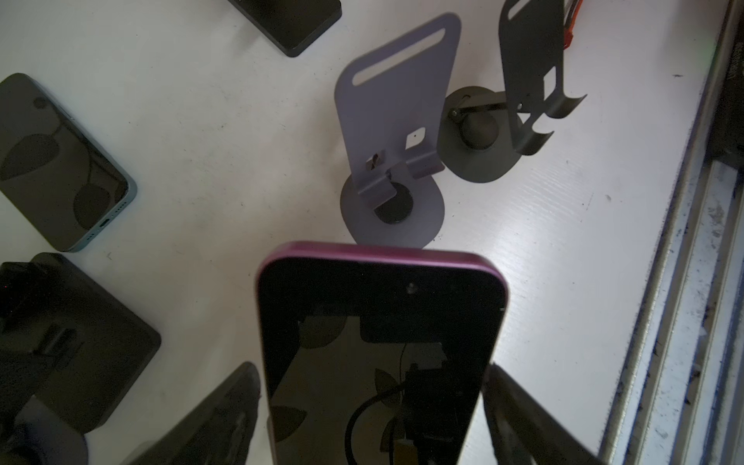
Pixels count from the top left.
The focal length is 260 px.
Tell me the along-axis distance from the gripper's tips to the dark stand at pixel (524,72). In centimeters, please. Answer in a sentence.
Along where the gripper points, the separation between its tips and the dark stand at pixel (524,72) is 11.1 cm.
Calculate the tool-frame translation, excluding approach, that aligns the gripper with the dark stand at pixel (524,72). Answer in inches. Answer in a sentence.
The in-plane displacement from the gripper axis to the dark stand at pixel (524,72) amounts to 3.5 in right and 3.8 in up.
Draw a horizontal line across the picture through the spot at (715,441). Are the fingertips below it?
No.
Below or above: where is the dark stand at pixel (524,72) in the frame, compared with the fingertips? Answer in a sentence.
In the frame, the dark stand at pixel (524,72) is above the fingertips.
